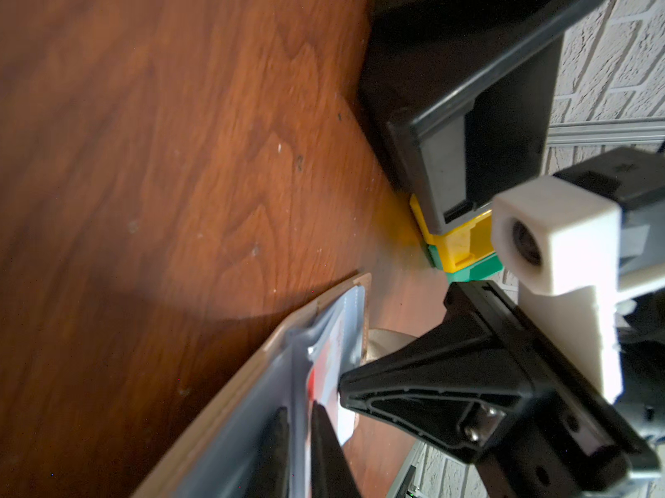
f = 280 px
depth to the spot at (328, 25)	10.8cm
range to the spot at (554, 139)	78.0cm
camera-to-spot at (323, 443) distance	7.3cm
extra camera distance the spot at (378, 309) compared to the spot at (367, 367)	6.9cm
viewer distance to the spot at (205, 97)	6.7cm
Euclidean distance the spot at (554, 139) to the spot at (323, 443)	94.9cm
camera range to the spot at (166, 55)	5.7cm
